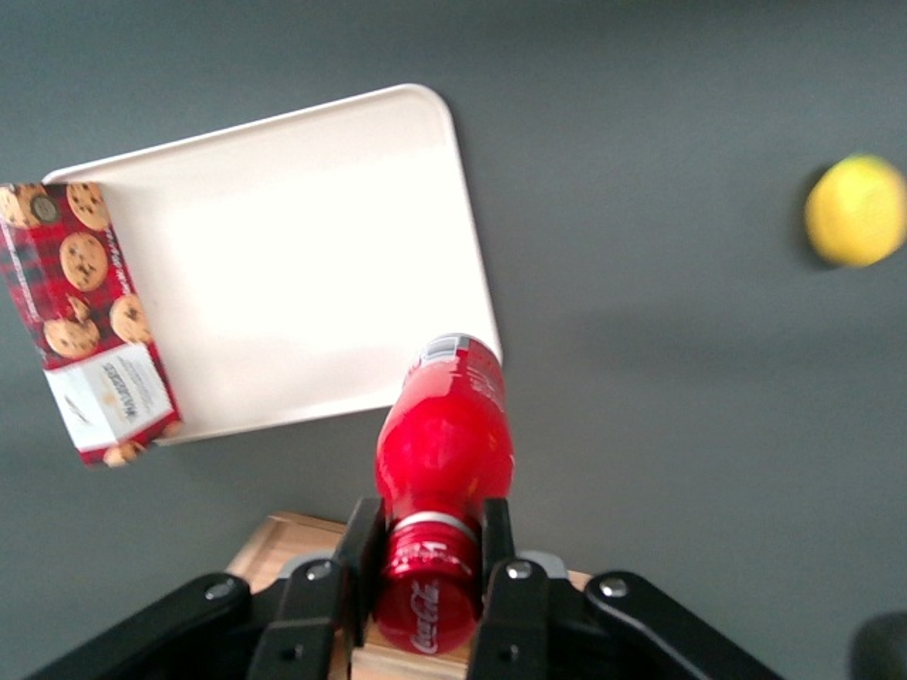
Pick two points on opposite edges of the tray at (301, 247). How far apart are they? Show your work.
Physical span ≈ 31.4 cm
Opposite edges: (144, 307), (474, 225)
Span in the image = √((474 − 144)² + (307 − 225)²) = 340 px
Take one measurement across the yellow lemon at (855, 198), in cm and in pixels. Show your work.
Physical span ≈ 8.2 cm
Opposite edges: (855, 156), (855, 265)
Span in the image = 265 − 156 = 109 px
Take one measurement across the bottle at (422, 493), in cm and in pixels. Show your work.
Physical span ≈ 3.9 cm
Opposite edges: (379, 493), (504, 495)
Span in the image = √((504 − 379)² + (495 − 493)²) = 125 px
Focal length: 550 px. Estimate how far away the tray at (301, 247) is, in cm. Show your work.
Distance = focal length × physical span / span in the image = 550 × 31.4 / 340 = 50.8 cm
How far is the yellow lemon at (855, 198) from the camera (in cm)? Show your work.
Distance = focal length × physical span / span in the image = 550 × 8.2 / 109 = 41.4 cm
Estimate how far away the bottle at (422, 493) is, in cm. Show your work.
Distance = focal length × physical span / span in the image = 550 × 3.9 / 125 = 17.2 cm
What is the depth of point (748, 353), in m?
0.479
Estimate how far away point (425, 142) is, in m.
0.448
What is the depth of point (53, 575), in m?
0.597
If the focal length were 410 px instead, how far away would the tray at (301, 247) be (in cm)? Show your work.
Distance = focal length × physical span / span in the image = 410 × 31.4 / 340 = 37.9 cm
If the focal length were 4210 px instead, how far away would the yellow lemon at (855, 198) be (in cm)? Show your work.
Distance = focal length × physical span / span in the image = 4210 × 8.2 / 109 = 316.7 cm
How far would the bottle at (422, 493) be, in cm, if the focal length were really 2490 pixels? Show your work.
Distance = focal length × physical span / span in the image = 2490 × 3.9 / 125 = 77.7 cm
